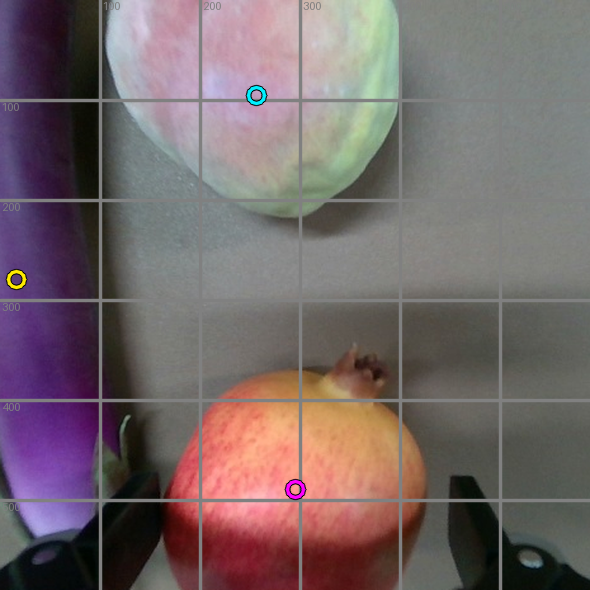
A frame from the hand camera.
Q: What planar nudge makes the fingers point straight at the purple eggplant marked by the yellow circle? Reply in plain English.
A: Centering the claw on the purple eggplant marked by the yellow circle means moving it 8.5 cm left and 7.0 cm up.
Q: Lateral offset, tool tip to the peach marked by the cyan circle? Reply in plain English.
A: The left/right gap between the gripper fingers and the peach marked by the cyan circle measures 0.9 cm left.
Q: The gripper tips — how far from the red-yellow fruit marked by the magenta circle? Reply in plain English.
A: The red-yellow fruit marked by the magenta circle lies roughly 4.3 cm from the fingertips.
